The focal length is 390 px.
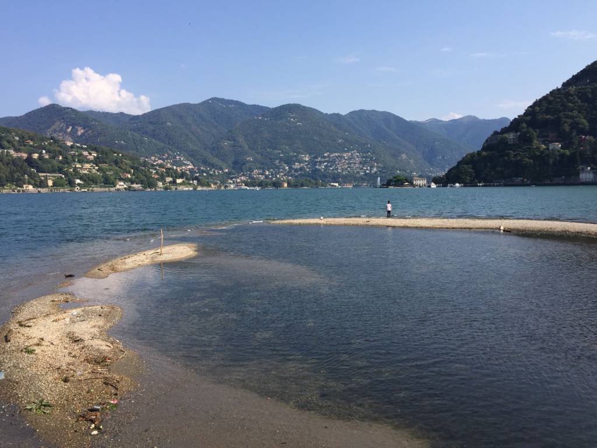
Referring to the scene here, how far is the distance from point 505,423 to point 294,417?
16.5 ft

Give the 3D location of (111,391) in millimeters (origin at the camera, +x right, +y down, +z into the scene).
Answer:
(-5217, 4663, 11023)

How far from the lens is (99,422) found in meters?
9.45

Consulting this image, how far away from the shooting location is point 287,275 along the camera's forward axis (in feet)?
84.7

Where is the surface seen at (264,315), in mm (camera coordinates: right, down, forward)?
(-1507, 4102, 17750)

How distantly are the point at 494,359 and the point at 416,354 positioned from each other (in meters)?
2.44

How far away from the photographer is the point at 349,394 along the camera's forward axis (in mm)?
10781

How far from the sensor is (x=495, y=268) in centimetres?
2683

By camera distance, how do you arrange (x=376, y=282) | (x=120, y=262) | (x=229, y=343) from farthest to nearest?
(x=120, y=262) > (x=376, y=282) > (x=229, y=343)

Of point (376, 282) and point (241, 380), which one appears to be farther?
point (376, 282)

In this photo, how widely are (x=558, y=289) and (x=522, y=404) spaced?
13.5 meters

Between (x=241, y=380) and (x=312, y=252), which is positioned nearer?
(x=241, y=380)

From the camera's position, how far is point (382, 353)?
13359 mm

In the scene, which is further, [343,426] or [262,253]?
[262,253]

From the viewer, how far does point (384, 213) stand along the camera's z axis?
7988cm

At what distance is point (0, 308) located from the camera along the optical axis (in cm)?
1927

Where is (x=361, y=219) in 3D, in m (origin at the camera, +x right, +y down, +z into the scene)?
(10.20, -0.80, 63.69)

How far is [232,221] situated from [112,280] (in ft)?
138

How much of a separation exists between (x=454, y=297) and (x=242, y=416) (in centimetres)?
1378

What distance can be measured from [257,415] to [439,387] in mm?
5111

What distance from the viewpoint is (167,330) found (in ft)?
52.7

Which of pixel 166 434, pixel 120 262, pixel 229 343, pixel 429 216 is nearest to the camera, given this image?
pixel 166 434

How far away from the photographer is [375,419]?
31.6 feet
